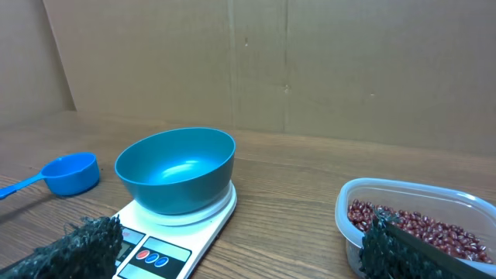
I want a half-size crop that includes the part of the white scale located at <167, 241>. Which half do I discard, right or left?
Right.
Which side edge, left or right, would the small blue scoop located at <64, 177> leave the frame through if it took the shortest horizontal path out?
Left.
